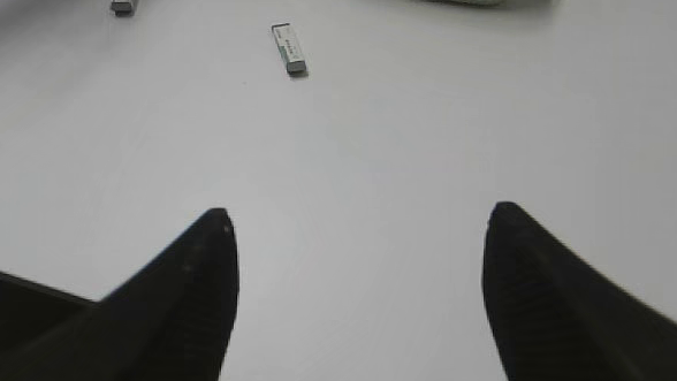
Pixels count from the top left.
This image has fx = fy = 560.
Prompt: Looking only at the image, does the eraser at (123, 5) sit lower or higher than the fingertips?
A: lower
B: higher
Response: B

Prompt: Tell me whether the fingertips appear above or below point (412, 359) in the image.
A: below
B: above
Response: B

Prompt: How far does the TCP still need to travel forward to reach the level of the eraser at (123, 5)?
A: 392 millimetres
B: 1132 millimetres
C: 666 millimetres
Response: A

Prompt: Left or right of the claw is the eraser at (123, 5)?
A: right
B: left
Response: B

